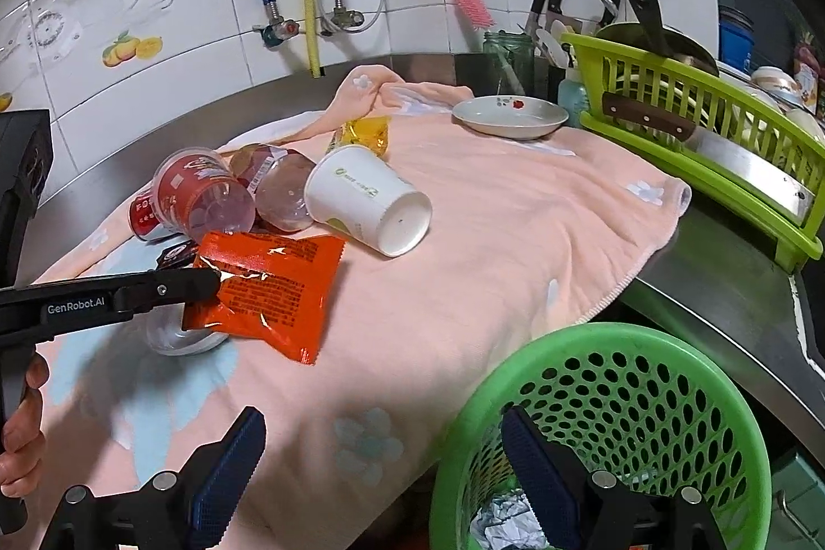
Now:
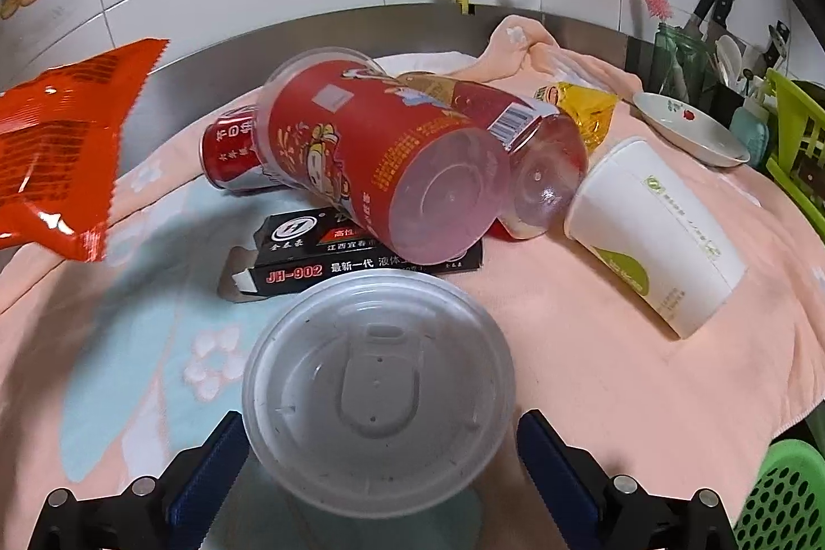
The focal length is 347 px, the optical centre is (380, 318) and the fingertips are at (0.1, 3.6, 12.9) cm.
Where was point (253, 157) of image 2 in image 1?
[155, 218]
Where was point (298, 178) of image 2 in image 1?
[174, 225]
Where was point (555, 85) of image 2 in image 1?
[343, 125]
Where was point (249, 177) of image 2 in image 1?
[157, 231]
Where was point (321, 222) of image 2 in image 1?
[187, 246]
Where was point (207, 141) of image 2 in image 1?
[132, 212]
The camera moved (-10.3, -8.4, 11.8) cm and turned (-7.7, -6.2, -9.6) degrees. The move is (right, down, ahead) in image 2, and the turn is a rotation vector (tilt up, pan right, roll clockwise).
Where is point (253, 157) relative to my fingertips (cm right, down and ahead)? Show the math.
In image 1: (155, 218)
Lens distortion: too large to triangulate
Depth ≈ 19.6 cm
Right of the camera ≈ -8.3 cm
Down from the camera ≈ -10.4 cm
From the fingertips = (right, down, depth) − fingertips = (-8.3, -10.4, 19.6) − (0.1, 3.6, 12.9) = (-8.4, -14.0, 6.7) cm
If I closed now, would that point be between the fingertips? no
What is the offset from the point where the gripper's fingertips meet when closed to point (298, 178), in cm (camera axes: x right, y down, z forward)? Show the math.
In image 1: (174, 225)
Lens distortion: too large to triangulate
Depth ≈ 15.5 cm
Right of the camera ≈ -4.0 cm
Down from the camera ≈ -6.8 cm
From the fingertips = (right, down, depth) − fingertips = (-4.0, -6.8, 15.5) − (0.1, 3.6, 12.9) = (-4.1, -10.4, 2.6) cm
If I closed now, would that point be between the fingertips? no
